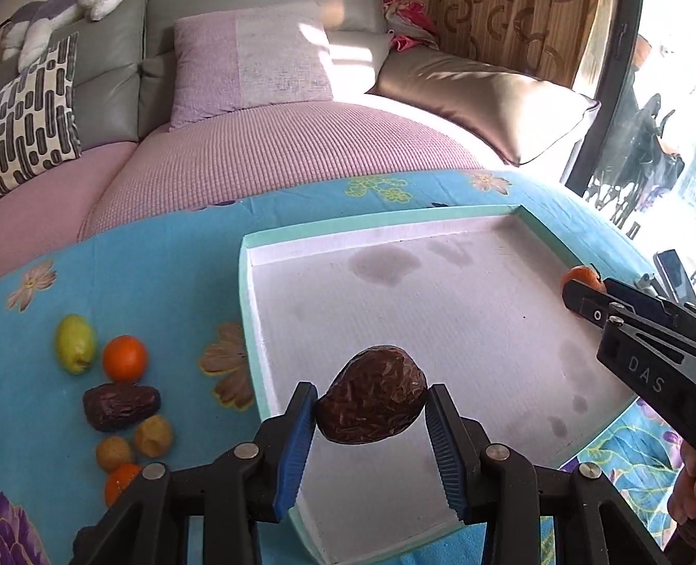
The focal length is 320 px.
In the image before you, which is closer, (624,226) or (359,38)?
(359,38)

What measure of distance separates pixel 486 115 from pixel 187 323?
643 mm

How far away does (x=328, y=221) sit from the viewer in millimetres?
262

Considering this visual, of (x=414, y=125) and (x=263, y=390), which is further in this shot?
(x=414, y=125)

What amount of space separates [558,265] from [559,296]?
0.041m

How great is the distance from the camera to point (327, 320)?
0.224 m

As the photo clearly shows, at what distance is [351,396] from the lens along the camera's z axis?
108 mm

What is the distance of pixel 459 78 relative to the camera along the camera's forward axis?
0.630 metres

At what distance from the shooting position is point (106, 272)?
9.91 inches

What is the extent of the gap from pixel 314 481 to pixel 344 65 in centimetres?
93.9

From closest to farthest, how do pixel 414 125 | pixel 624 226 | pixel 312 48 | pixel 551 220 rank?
pixel 551 220, pixel 414 125, pixel 312 48, pixel 624 226

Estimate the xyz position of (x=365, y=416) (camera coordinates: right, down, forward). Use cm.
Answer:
(0.6, 4.7, 10.6)

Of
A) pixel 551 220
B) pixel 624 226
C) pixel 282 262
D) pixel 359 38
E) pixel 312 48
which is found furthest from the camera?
pixel 624 226

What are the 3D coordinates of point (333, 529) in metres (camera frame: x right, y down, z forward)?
(-0.009, 0.124, 0.127)

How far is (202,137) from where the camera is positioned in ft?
1.614

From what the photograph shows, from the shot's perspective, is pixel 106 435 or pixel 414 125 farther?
pixel 414 125

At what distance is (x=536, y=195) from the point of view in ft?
1.327

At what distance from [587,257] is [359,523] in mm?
363

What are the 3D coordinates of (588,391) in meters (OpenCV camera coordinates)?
(0.184, 0.080, 0.184)

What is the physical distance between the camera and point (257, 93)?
1.957ft

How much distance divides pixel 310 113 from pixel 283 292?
468 millimetres

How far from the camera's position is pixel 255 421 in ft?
0.562

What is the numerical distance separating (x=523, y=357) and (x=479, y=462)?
0.548 feet
